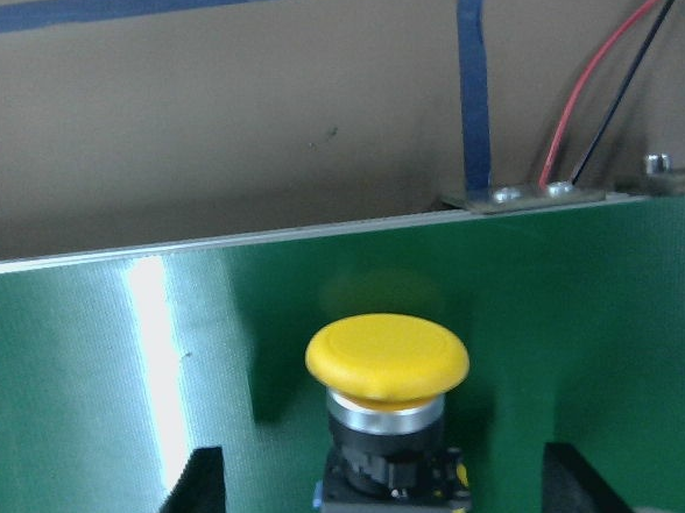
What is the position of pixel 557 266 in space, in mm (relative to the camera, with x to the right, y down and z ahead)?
(59, 3, 150)

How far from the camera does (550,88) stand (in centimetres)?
20.7

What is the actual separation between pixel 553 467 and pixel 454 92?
5.40 inches

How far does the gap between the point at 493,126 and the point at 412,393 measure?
12.3cm

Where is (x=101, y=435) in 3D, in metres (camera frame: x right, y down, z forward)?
(-0.074, 0.056, 0.166)

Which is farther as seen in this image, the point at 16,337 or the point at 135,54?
the point at 135,54

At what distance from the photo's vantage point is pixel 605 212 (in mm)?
146

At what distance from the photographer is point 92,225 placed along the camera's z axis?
224 millimetres

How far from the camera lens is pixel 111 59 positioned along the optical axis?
8.39 inches

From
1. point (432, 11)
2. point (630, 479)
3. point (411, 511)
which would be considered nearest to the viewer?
point (411, 511)

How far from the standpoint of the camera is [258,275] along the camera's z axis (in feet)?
0.508

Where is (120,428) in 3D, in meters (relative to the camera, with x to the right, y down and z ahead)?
(-0.068, 0.053, 0.166)

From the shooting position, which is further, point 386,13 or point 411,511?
point 386,13

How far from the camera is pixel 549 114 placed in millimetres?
208

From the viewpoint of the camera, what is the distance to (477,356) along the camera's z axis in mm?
156

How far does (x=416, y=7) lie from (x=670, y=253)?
12.5 cm

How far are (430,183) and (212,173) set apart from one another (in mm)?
87

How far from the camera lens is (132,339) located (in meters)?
0.160

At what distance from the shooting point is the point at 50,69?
215 mm

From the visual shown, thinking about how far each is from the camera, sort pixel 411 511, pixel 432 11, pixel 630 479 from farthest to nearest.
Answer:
pixel 432 11 → pixel 630 479 → pixel 411 511

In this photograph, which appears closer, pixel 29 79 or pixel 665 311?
pixel 665 311

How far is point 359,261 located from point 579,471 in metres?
0.075

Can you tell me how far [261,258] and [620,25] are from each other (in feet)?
0.526
